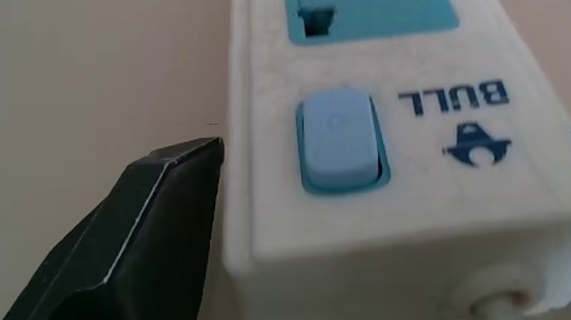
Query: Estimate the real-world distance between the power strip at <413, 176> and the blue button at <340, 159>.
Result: 1.0 cm
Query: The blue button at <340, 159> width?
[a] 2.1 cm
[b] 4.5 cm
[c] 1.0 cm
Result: c
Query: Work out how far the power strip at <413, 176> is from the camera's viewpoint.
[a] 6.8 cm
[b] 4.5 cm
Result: a
